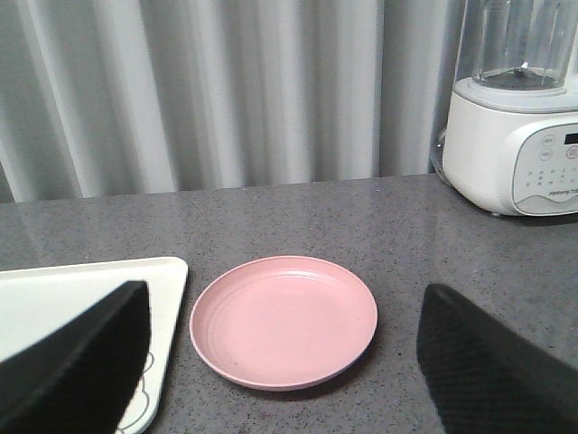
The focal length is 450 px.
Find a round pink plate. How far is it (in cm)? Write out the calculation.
Position in the image: (282, 323)
Edges: (190, 323), (376, 323)
Size in the image = 376 − 190 = 186 px
Real size ≈ 19.0 cm
Depth = focal length × real size ÷ size in the image = 450 × 19.0 ÷ 186 = 46.0 cm
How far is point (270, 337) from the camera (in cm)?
47.0
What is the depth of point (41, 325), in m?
0.51
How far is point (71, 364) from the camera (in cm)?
7.9
